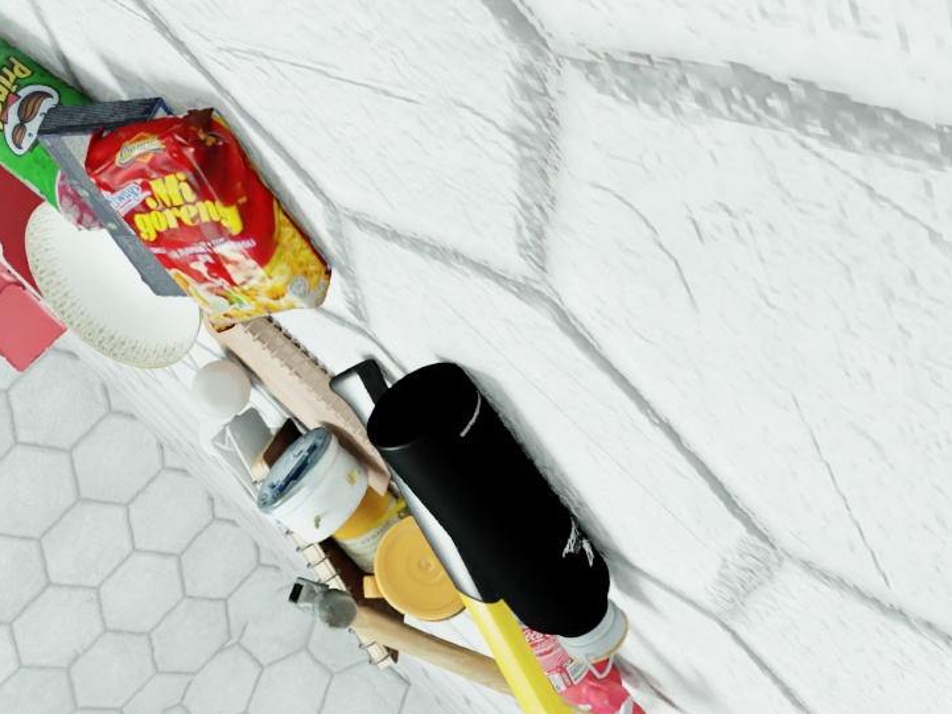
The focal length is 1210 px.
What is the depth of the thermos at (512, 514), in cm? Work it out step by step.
Edges: (407, 375), (597, 662)
Real size across the view ~ 19.6 cm
Size in the image = sqrt((597 - 407)**2 + (662 - 375)**2) = 344 px
Depth = focal length * real size / size in the image = 1210 * 19.6 / 344 = 68.9 cm
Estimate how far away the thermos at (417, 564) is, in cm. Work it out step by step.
Edges: (393, 525), (451, 619)
Real size across the view ~ 8.9 cm
Size in the image = sqrt((451 - 393)**2 + (619 - 525)**2) = 110 px
Depth = focal length * real size / size in the image = 1210 * 8.9 / 110 = 97.9 cm
